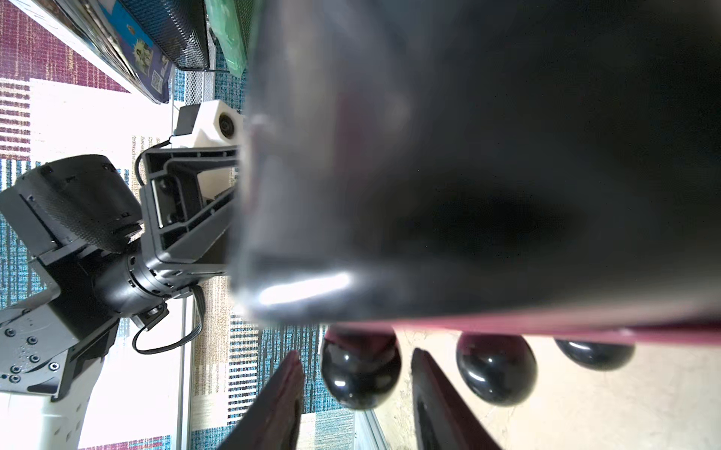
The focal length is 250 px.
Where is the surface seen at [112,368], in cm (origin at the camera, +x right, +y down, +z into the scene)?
(-50.8, 28.3, 52.8)

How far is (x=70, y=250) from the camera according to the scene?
0.638ft

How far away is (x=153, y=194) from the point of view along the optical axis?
0.146 m

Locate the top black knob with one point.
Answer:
(361, 373)

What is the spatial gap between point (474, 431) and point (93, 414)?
0.806 meters

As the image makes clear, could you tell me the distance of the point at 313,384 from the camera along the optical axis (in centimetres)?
64.4

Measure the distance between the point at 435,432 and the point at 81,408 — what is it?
321 mm

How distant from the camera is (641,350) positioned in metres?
0.133

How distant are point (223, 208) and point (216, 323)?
1.794 feet

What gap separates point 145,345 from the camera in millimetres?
541

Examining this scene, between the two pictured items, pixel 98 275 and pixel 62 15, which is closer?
pixel 98 275

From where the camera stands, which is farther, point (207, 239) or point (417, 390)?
point (207, 239)

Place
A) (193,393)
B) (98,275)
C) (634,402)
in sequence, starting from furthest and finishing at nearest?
(193,393) → (98,275) → (634,402)

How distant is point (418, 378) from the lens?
8.7 cm

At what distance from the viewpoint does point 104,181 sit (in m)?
0.202

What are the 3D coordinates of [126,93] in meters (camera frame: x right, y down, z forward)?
(-0.461, -0.242, 0.508)

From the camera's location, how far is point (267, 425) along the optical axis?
0.063 m

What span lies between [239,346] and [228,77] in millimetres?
566
